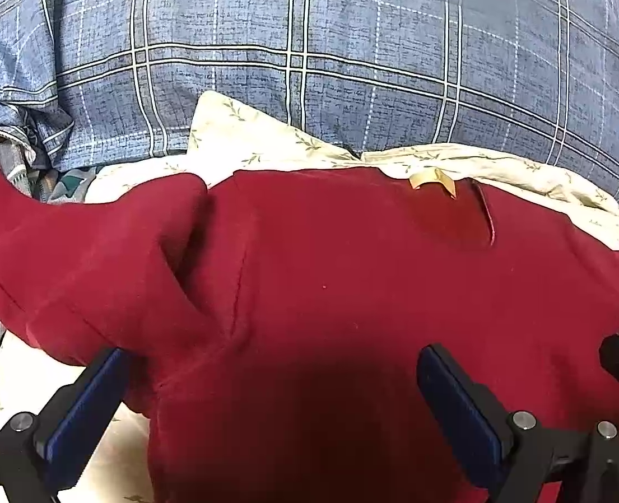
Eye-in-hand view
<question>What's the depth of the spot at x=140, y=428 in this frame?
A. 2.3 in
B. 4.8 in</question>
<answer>B</answer>
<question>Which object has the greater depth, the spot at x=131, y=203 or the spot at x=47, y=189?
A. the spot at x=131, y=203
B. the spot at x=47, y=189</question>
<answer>B</answer>
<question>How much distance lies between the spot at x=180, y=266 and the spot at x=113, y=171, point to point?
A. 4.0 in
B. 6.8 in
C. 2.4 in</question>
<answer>B</answer>
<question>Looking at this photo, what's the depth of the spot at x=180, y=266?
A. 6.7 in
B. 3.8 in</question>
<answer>A</answer>
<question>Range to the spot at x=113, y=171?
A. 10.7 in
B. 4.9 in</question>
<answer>A</answer>
